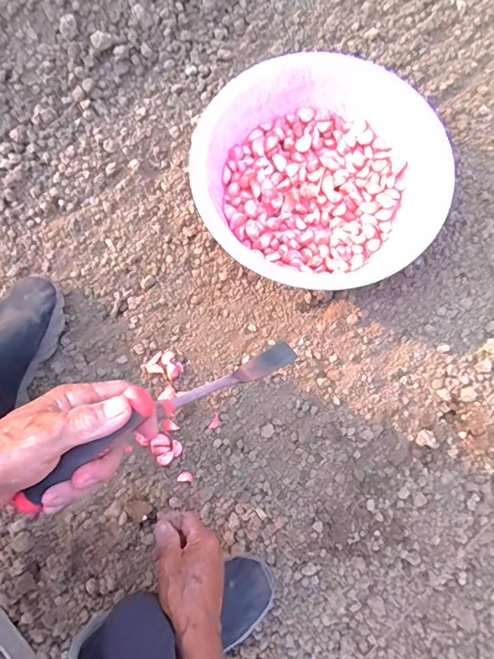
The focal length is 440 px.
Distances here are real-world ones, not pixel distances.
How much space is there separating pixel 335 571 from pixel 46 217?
0.72 metres

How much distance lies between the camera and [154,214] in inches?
29.56

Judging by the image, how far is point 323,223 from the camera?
0.73 metres

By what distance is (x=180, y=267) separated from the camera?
0.74 m

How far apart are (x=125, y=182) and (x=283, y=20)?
445mm

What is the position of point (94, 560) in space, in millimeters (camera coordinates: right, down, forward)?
(-220, 332, 639)

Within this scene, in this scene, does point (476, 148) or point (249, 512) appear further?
point (476, 148)

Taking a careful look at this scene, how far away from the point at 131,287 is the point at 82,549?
0.40m

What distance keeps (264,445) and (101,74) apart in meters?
0.69

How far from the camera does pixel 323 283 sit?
2.045 feet

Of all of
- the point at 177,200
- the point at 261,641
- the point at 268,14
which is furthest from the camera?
the point at 268,14

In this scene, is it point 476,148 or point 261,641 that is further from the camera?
point 476,148

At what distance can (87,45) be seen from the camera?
756mm

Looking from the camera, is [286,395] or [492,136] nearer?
[286,395]

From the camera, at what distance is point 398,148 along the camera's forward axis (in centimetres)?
73.3

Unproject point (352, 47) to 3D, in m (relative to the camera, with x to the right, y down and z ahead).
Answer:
(0.202, -0.538, 0.848)

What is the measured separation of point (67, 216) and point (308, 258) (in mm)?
410

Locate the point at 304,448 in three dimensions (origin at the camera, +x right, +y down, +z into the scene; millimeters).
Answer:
(88, 180, 673)

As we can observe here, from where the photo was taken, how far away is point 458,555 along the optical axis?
2.103 ft

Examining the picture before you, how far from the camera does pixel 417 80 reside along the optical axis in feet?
2.73

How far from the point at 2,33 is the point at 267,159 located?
18.56 inches

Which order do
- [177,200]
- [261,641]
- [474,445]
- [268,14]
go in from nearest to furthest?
[261,641]
[474,445]
[177,200]
[268,14]

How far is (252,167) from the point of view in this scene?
72.4 cm
